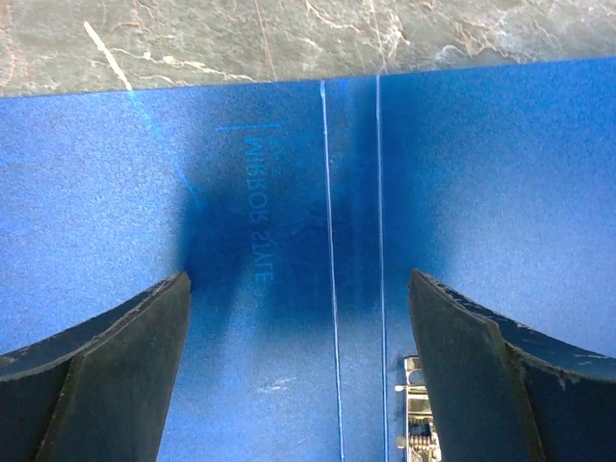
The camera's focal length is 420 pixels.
The side-to-side move that centers the gripper on the blue cover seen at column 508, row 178 is 0.076 meters to the right.
The estimated depth of the blue cover from the camera is 0.150 meters.
